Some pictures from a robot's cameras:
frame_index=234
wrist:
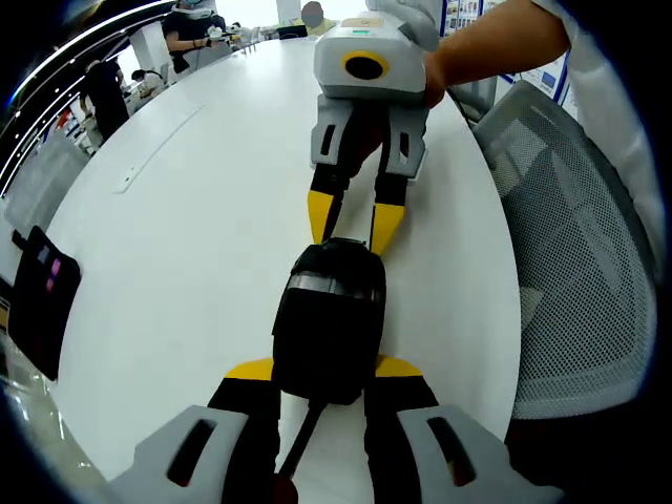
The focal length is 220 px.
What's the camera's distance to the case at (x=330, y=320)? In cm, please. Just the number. 7.9
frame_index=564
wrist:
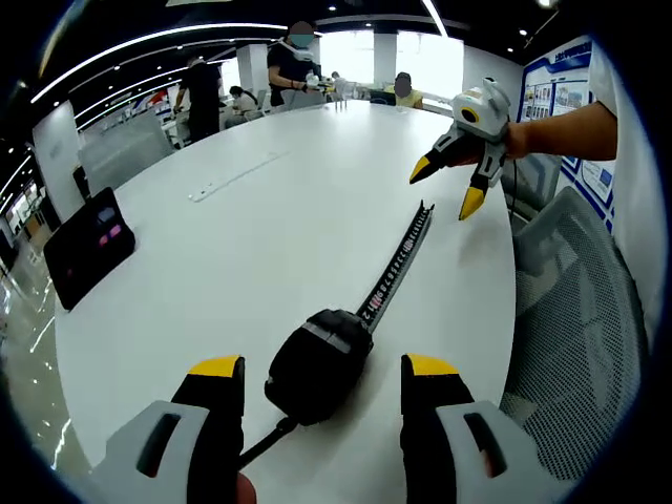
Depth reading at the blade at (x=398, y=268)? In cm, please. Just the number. 26.7
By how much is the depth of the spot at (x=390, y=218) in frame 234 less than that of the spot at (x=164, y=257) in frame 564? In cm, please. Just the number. 13.6
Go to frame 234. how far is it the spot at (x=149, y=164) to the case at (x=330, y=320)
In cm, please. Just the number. 45.2
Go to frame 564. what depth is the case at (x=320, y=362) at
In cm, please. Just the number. 11.3
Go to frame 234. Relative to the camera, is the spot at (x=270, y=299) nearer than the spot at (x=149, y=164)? yes
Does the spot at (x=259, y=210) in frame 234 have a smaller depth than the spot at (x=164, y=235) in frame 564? yes
